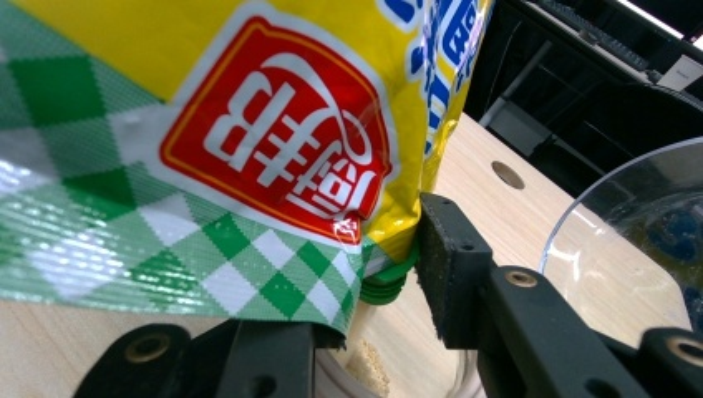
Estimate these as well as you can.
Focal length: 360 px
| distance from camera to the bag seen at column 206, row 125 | 5.0 cm |
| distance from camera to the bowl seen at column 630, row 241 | 12.5 cm |
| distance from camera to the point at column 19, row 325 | 14.2 cm |
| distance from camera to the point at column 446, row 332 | 8.2 cm |
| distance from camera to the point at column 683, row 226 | 11.5 cm |
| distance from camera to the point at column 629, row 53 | 125.1 cm |
